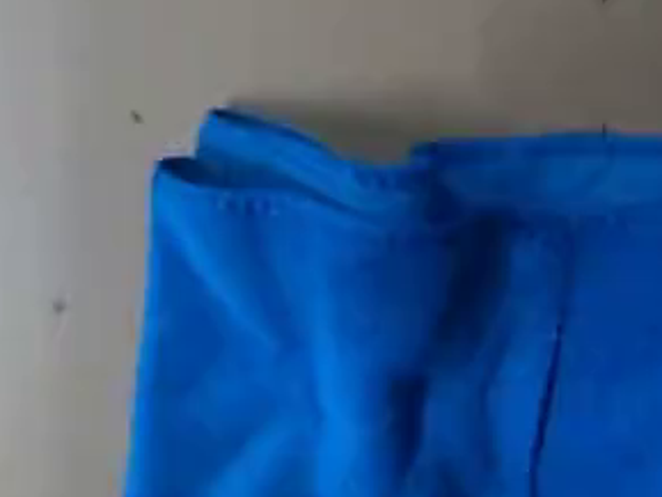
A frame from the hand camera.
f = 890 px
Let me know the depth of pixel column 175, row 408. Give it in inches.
Depth: 9.2 in.
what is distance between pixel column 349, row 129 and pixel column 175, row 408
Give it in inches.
My estimate is 3.4 in.
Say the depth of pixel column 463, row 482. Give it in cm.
Close to 23.2 cm.
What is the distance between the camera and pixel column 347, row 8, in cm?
Roughly 22.1 cm from the viewpoint.
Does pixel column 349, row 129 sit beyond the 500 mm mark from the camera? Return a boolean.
False
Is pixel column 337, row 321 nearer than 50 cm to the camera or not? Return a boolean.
True
